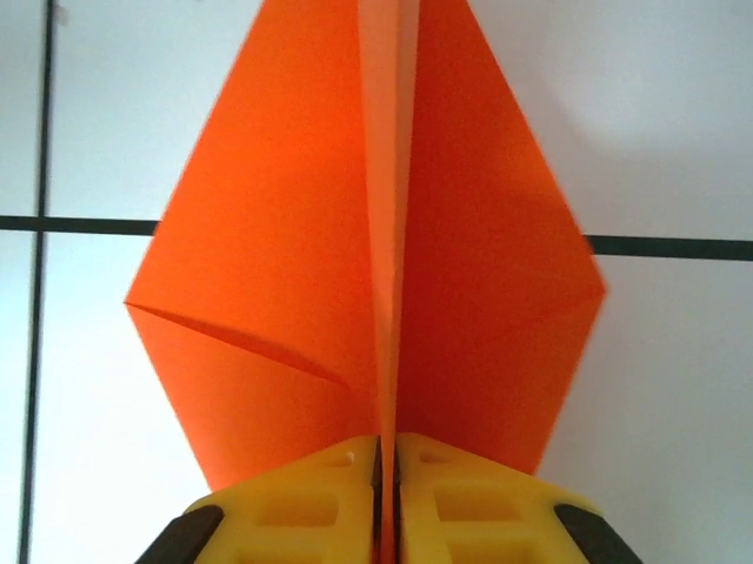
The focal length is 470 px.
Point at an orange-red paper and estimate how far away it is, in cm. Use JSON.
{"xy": [367, 264], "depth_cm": 10.0}
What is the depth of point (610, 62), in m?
0.09
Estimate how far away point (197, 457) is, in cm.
11.4
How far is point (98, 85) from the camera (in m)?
0.12
